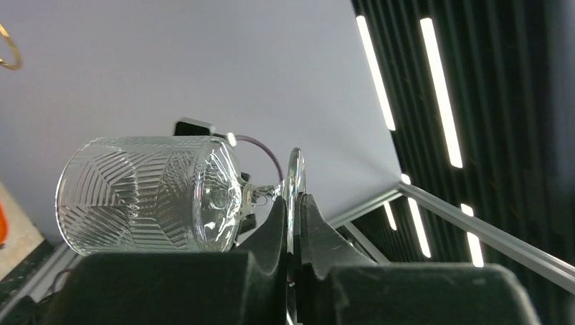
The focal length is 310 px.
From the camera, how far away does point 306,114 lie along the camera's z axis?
863mm

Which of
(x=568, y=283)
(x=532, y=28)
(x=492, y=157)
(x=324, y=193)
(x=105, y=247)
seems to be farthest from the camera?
(x=492, y=157)

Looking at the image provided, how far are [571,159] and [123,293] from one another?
2130 millimetres

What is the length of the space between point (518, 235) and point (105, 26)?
2.593 m

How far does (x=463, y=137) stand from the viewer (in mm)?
2202

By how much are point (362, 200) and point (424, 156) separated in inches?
80.01

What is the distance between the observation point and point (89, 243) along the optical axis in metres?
0.133

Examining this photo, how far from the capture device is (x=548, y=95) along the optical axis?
151.1 cm

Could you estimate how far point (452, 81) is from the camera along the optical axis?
207.2 centimetres

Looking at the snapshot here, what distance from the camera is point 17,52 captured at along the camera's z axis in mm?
693

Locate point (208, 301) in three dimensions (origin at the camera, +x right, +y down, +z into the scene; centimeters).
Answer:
(-0.8, 1.4, 3.1)

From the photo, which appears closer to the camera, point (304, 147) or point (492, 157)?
point (304, 147)

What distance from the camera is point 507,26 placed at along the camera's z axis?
156.1cm

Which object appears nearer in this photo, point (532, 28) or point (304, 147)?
point (304, 147)

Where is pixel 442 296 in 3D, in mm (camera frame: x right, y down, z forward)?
(16, 14, 31)

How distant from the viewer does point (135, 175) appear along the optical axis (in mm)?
135

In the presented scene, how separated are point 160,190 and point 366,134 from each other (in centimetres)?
84.6

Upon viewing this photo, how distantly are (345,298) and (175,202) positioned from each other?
0.374 ft

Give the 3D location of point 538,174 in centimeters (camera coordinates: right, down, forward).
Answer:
(147.8, 7.0, 175.7)

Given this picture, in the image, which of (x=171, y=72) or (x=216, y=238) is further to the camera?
(x=171, y=72)

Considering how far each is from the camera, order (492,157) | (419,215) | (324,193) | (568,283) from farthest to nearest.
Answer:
(419,215)
(492,157)
(324,193)
(568,283)

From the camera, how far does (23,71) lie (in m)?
0.704

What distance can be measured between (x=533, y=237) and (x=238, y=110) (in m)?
2.192
